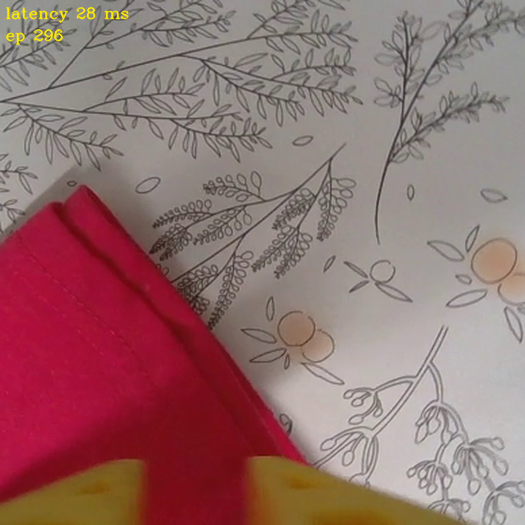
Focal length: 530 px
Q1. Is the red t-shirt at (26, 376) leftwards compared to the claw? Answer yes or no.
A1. Yes.

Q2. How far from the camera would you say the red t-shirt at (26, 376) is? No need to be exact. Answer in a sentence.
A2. The depth is 0.16 meters.

